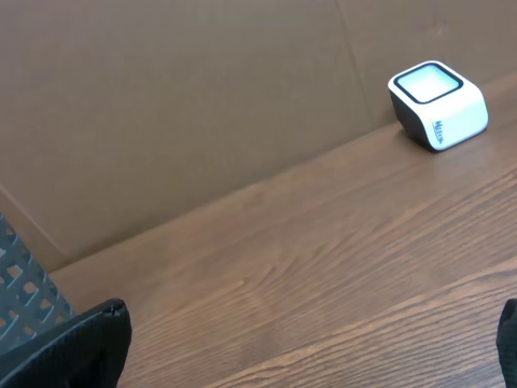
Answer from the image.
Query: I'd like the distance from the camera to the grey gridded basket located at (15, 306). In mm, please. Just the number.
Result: 301
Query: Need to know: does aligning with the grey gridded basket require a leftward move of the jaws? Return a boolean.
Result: true
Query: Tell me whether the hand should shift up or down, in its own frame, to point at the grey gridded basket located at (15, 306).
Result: down
